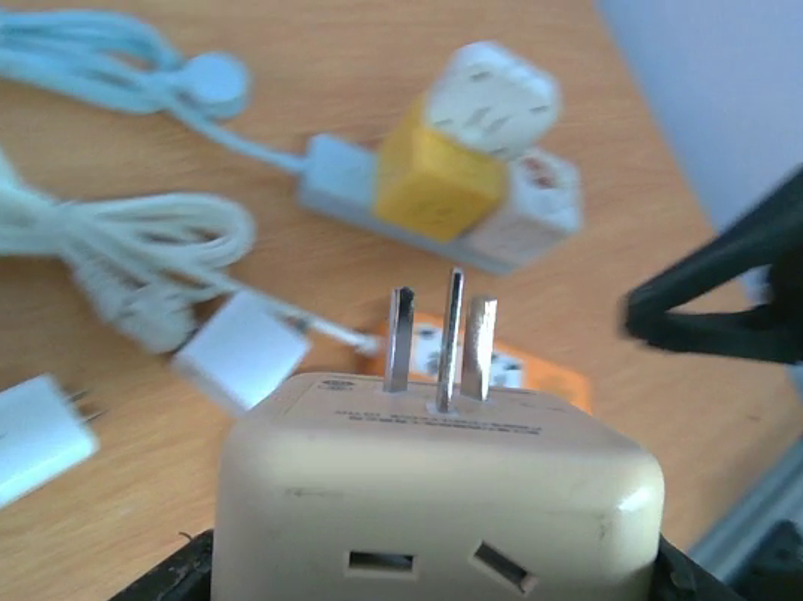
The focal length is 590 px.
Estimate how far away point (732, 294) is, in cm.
64.0
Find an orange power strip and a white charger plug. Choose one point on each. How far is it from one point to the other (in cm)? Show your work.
Orange power strip: at (517, 369), depth: about 39.1 cm
White charger plug: at (430, 551), depth: about 6.6 cm
Difference across the image: about 6.4 cm
Depth difference = 39.1 - 6.6 = 32.5 cm
Total distance = sqrt(difference across the image^2 + depth difference^2) = sqrt(6.4^2 + 32.5^2) = 33.1 cm
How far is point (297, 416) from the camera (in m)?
0.071
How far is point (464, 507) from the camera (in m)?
0.066
